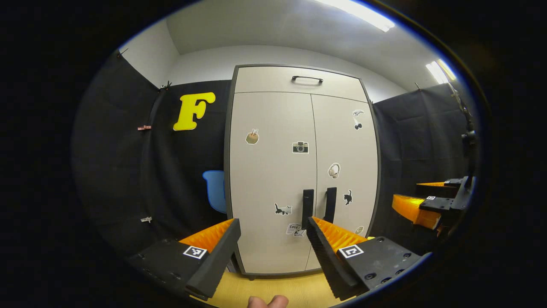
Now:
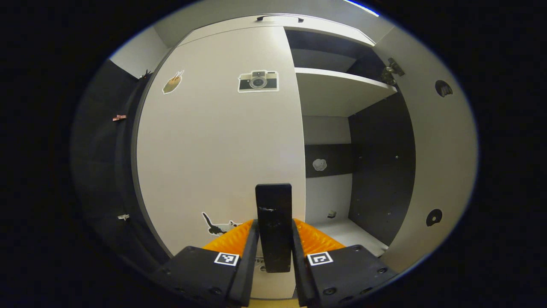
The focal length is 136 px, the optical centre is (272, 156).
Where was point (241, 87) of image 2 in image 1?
[293, 150]
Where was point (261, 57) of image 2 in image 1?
[301, 132]
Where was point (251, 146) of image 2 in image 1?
[298, 176]
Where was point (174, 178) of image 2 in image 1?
[261, 189]
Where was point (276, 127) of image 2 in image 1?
[307, 169]
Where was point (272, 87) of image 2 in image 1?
[306, 151]
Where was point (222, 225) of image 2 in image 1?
[282, 208]
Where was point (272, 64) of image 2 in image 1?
[306, 138]
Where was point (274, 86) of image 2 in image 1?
[307, 151]
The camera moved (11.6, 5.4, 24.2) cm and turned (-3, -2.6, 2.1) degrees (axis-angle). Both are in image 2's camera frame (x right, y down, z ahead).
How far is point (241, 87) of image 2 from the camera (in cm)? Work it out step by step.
Match in image 1: (293, 150)
Lens distortion: too large to triangulate
Depth ≈ 14.5 cm
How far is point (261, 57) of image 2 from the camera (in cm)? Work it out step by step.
Match in image 1: (301, 132)
Lens distortion: too large to triangulate
Depth ≈ 14.6 cm
